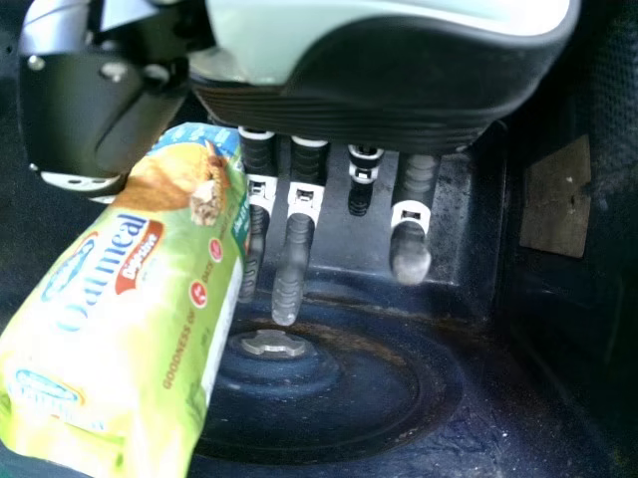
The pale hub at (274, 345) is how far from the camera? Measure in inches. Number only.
7.6
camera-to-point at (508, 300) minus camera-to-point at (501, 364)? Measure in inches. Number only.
2.3
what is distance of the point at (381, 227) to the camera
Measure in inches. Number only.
13.3
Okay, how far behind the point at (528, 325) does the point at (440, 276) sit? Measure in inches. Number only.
4.9
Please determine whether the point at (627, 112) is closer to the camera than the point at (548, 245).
Yep.
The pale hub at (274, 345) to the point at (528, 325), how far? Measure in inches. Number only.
5.9
